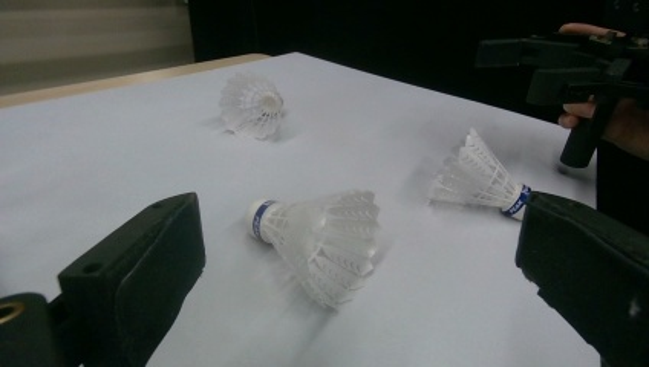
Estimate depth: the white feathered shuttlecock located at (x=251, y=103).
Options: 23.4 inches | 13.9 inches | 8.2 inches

13.9 inches

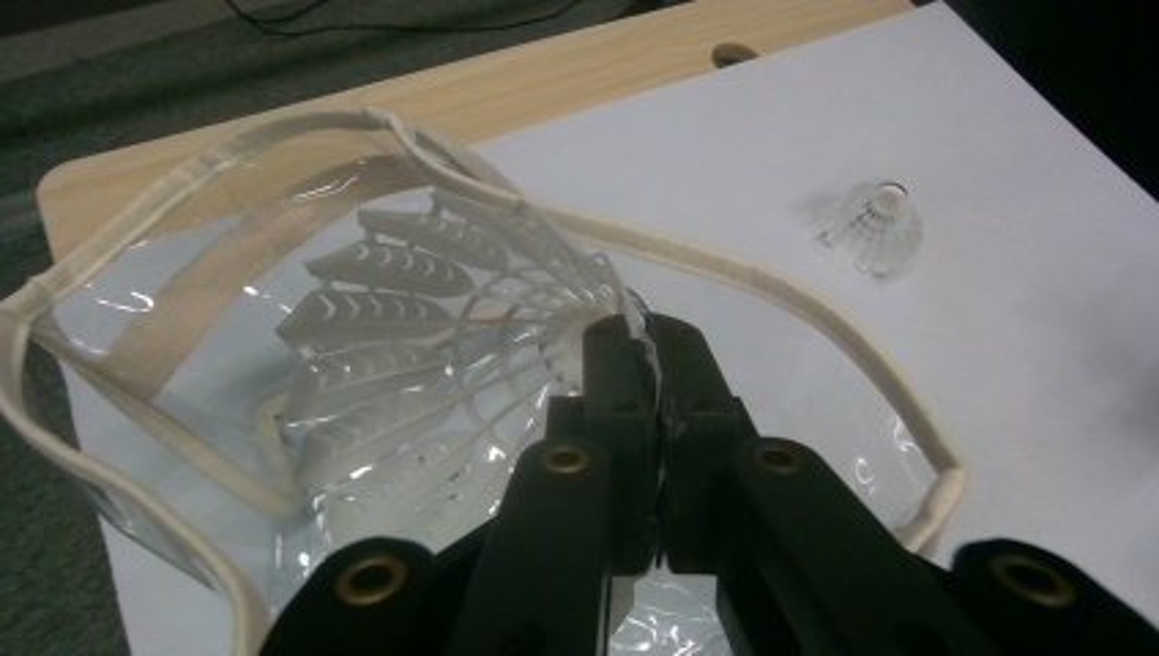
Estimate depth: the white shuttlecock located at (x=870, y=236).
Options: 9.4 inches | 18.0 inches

18.0 inches

